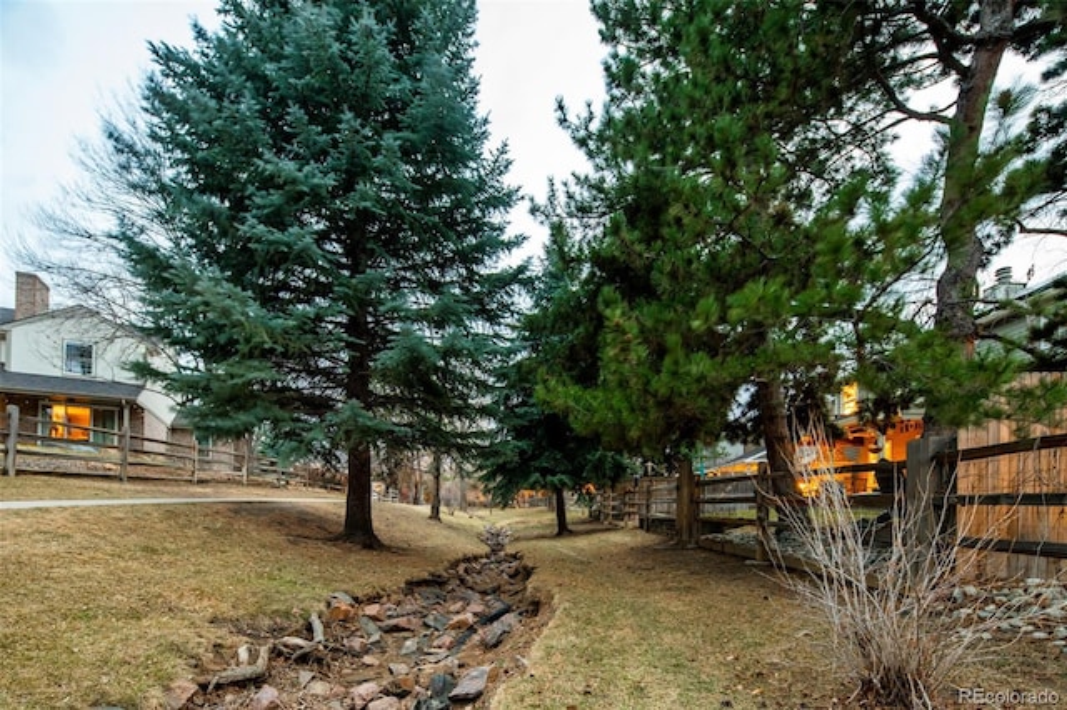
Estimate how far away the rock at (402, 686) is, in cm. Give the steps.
Edges: (385, 686), (416, 686)
Physical span: about 22.9 cm
Apparent span = 416 - 385 = 31 px
Focal length: about 540 px
Depth = focal length * physical span / apparent span = 540 * 22.9 / 31 = 398.9 cm
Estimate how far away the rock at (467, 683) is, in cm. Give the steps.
Edges: (448, 697), (490, 667)
Physical span: about 35.0 cm
Apparent span = sqrt((490 - 448)^2 + (697 - 667)^2) = 52 px
Depth = focal length * physical span / apparent span = 540 * 35.0 / 52 = 363.5 cm
